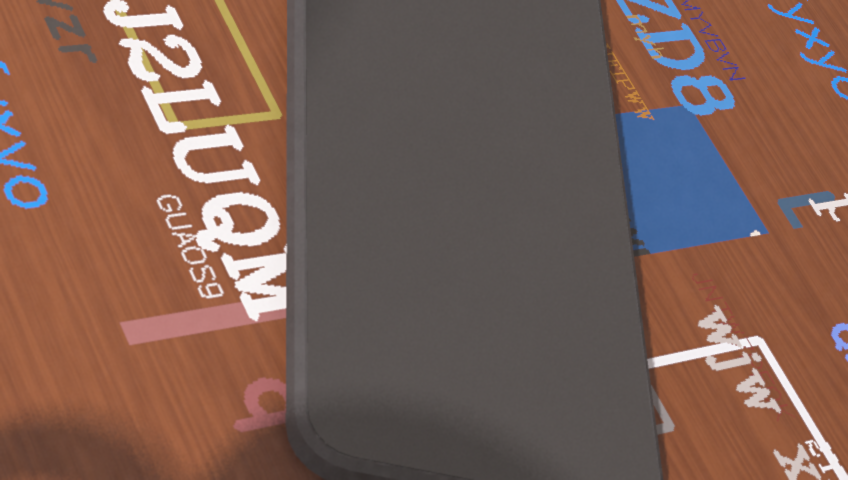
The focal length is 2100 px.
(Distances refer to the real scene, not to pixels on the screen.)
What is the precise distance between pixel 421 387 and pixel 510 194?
0.060 meters

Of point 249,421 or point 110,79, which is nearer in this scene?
point 249,421

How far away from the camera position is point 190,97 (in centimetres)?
43.9

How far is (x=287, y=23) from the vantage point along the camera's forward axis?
0.461m

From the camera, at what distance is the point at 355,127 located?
440 millimetres

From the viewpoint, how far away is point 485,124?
457 mm

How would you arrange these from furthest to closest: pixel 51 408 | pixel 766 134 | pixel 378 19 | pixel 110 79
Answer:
1. pixel 766 134
2. pixel 378 19
3. pixel 110 79
4. pixel 51 408

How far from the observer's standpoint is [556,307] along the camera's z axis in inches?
16.98

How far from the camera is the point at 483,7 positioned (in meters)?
0.481

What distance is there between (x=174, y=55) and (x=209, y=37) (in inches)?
0.43

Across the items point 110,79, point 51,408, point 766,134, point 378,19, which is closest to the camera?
point 51,408

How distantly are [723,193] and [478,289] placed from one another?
0.087m

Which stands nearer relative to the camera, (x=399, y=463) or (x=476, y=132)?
(x=399, y=463)

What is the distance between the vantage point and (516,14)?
0.484 meters

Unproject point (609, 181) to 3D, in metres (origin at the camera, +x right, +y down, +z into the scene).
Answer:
(0.041, -0.013, 0.461)

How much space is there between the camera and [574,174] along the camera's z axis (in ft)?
1.503

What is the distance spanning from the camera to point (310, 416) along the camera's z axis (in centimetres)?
38.9

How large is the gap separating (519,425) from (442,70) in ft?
0.303

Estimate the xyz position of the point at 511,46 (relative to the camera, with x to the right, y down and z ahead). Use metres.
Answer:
(0.020, -0.044, 0.476)

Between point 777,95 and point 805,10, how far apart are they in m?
0.037

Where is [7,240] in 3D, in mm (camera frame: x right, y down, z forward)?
(-79, 0, 397)

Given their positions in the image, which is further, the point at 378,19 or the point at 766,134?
the point at 766,134
